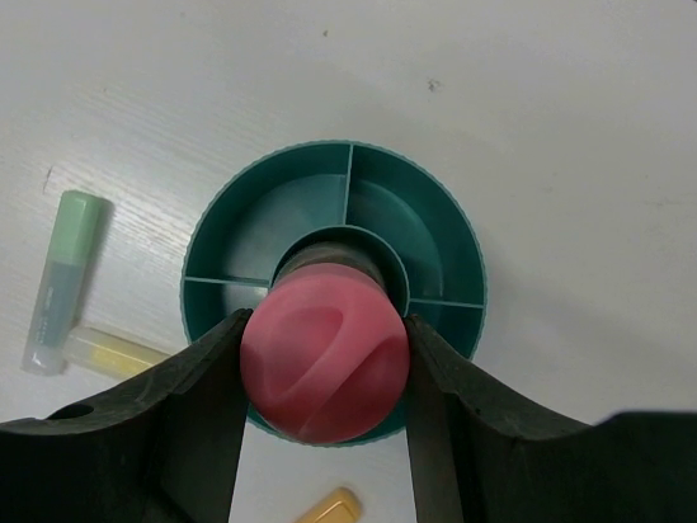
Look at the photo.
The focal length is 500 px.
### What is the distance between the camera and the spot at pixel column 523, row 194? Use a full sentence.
The z-distance from the camera to the spot at pixel column 523, row 194 is 34.6 centimeters.

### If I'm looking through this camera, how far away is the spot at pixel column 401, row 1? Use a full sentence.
The depth of the spot at pixel column 401, row 1 is 34.2 centimeters.

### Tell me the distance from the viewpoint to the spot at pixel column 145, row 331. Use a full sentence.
The range from the camera to the spot at pixel column 145, row 331 is 32.5 centimeters.

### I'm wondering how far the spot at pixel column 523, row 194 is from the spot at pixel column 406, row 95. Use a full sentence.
A straight line from the spot at pixel column 406, row 95 to the spot at pixel column 523, row 194 would be 10.6 centimeters long.

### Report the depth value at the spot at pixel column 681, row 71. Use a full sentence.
The camera sees the spot at pixel column 681, row 71 at a depth of 35.7 centimeters.

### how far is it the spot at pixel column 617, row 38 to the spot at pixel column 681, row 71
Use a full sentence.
Measured point to point, the spot at pixel column 617, row 38 and the spot at pixel column 681, row 71 are 5.3 centimeters apart.

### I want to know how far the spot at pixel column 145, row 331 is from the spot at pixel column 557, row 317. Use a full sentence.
The distance of the spot at pixel column 145, row 331 from the spot at pixel column 557, row 317 is about 28.0 centimeters.

